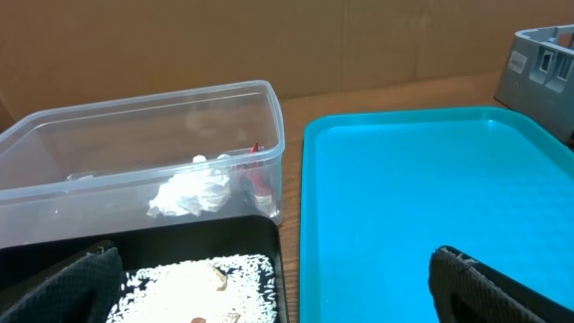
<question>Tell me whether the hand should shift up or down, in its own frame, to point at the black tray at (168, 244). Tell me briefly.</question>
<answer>Move the gripper down.</answer>
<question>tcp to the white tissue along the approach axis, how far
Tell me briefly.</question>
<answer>Estimated 0.166 m.</answer>
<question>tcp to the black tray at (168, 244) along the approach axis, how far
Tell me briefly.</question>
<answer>Estimated 0.149 m.</answer>
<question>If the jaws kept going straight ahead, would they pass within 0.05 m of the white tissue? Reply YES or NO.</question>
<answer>NO</answer>
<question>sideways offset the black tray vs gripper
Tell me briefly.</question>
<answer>0.096 m left.</answer>
